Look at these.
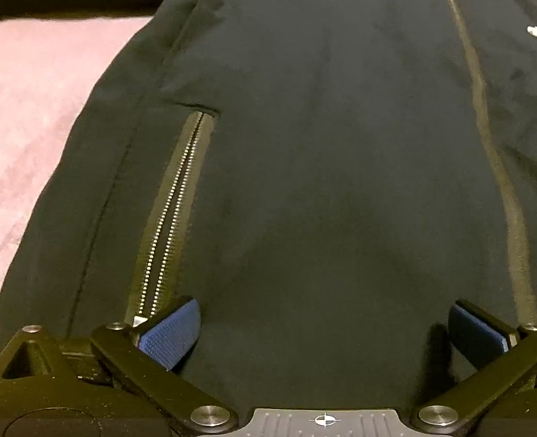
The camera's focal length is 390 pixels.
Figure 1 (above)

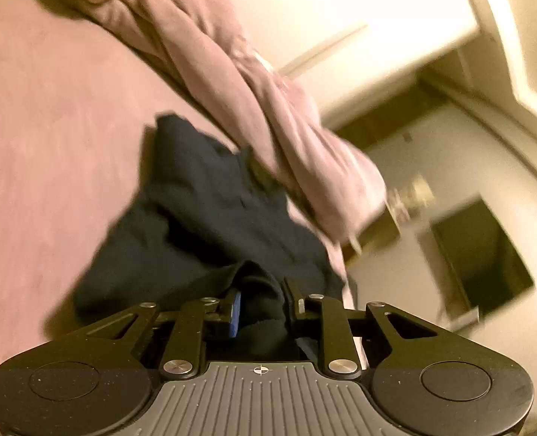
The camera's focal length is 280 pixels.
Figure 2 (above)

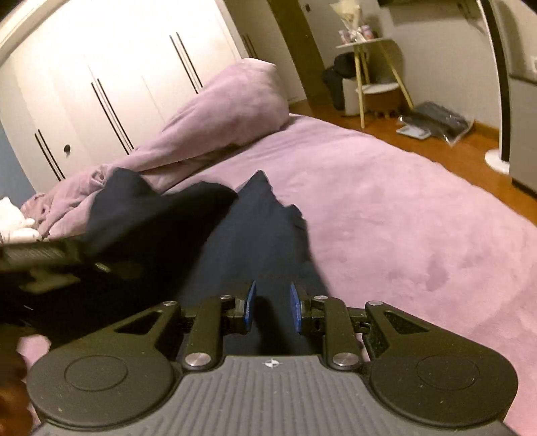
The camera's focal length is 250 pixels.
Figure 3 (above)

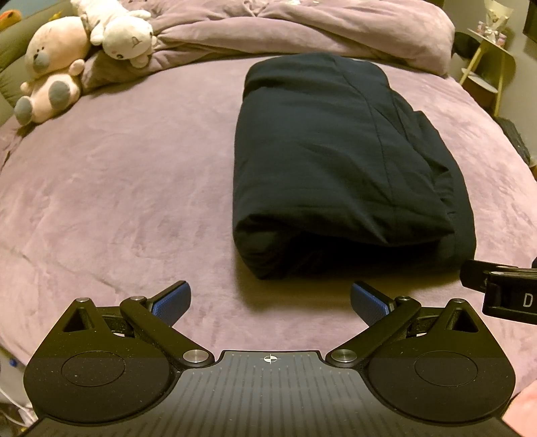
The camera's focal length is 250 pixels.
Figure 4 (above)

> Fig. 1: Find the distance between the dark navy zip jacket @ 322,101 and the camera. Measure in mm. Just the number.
201
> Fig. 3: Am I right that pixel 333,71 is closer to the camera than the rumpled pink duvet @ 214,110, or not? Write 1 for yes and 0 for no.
0
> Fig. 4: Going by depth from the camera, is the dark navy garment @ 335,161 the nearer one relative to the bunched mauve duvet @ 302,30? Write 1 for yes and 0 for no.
1
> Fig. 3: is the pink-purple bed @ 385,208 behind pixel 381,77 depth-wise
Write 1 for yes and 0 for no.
0
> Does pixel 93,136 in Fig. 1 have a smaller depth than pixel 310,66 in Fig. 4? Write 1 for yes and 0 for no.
1
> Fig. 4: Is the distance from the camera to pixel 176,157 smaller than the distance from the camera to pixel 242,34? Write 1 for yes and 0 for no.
1
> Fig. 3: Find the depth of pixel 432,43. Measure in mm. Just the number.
1085
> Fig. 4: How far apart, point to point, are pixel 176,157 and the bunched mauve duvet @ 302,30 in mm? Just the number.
581
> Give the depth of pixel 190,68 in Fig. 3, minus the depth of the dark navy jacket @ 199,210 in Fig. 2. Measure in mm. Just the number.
1424
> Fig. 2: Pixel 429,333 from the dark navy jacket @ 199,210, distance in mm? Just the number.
315
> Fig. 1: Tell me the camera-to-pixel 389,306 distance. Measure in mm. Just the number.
153
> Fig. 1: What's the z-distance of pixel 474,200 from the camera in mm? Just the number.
186
